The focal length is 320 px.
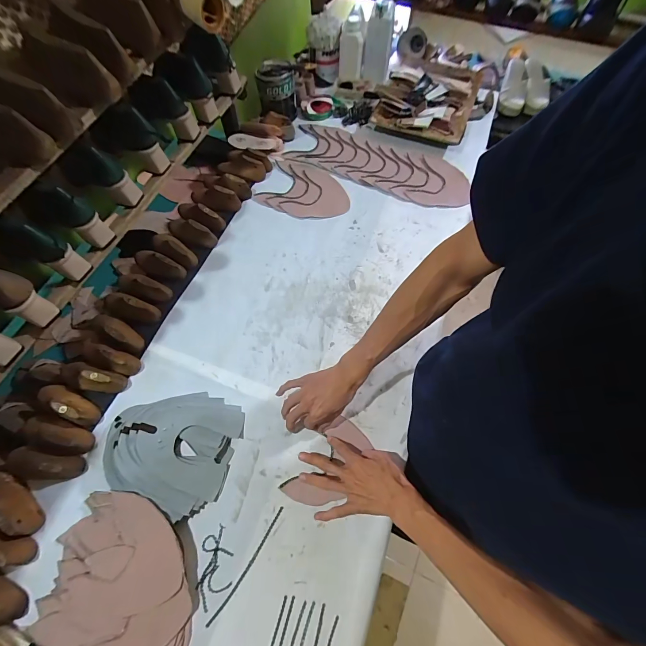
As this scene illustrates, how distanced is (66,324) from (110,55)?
0.651 m

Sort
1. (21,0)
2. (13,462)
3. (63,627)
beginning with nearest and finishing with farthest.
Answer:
(63,627)
(13,462)
(21,0)

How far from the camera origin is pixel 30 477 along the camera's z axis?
0.571 meters

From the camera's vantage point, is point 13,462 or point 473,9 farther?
point 473,9

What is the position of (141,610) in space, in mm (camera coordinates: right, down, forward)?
(-276, 437, 480)

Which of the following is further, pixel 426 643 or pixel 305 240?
pixel 426 643

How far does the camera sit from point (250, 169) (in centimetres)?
85.4

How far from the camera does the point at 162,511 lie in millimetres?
526

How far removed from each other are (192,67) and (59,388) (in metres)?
0.781

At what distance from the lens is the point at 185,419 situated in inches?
22.68

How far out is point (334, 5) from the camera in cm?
119.0

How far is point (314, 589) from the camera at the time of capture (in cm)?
50.9

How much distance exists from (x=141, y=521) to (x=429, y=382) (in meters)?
0.520

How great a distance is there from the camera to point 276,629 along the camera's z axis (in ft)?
1.617

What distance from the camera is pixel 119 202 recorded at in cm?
69.9

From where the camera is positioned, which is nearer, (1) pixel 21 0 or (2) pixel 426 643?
(1) pixel 21 0

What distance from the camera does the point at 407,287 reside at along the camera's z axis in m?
0.443

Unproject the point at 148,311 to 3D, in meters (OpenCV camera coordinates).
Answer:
(-0.371, -0.025, 0.673)

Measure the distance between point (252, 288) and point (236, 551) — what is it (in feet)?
1.667

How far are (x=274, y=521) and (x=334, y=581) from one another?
13.4cm

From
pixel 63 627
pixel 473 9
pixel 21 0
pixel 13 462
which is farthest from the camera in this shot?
pixel 473 9

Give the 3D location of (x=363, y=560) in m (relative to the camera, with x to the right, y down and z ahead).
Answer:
(0.068, 0.393, 0.522)

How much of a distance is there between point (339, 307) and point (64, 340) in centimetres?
73.7
